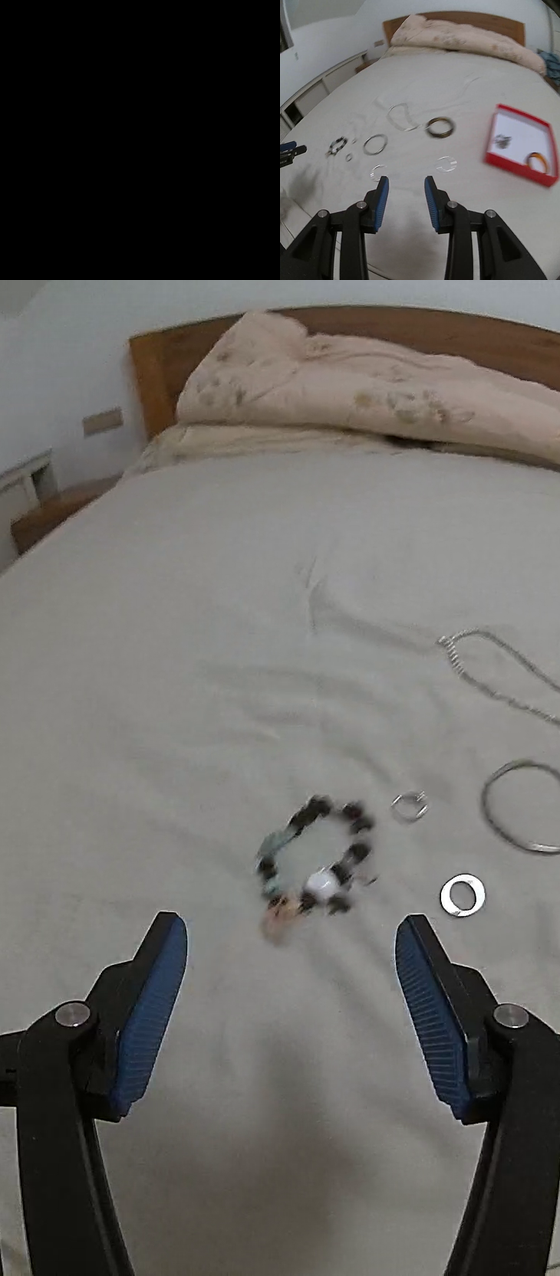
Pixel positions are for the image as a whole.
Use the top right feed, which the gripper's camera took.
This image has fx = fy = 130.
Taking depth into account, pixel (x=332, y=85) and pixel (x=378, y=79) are 1042 mm apart.
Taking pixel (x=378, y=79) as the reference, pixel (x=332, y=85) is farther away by 556 mm.
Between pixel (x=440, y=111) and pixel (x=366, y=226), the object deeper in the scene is pixel (x=440, y=111).
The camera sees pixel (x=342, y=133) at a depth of 389 mm.
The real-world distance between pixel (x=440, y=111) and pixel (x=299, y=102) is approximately 1431 mm.
